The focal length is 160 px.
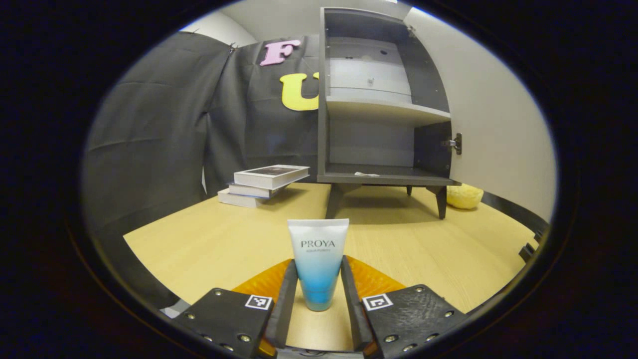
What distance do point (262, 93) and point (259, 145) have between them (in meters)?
0.397

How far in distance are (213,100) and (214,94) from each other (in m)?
0.066

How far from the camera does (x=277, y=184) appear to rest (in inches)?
19.61

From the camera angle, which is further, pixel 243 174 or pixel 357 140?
pixel 357 140

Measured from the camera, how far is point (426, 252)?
24.6cm

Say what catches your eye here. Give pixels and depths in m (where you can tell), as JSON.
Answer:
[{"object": "cabinet door", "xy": [493, 119]}, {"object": "dark cabinet", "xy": [379, 99]}, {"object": "small pale scrap", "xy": [362, 174], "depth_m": 0.373}, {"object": "white-to-blue tube", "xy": [319, 259], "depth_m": 0.118}, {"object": "wooden desk", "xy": [209, 244], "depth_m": 0.270}]

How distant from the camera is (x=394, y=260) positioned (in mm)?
243

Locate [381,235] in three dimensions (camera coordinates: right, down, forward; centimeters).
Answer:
(15.2, 14.8, 34.2)

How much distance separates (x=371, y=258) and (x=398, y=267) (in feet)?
0.190

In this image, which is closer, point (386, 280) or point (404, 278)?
point (386, 280)

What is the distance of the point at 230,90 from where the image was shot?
79.9 cm

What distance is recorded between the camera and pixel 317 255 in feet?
0.389

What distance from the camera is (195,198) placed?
787mm

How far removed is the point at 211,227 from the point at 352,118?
0.608 metres

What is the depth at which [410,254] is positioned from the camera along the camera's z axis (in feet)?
0.833

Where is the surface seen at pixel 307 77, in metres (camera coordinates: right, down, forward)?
(-0.064, -0.740, 0.806)

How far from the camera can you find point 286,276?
0.335ft

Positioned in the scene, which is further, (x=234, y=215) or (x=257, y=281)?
(x=234, y=215)
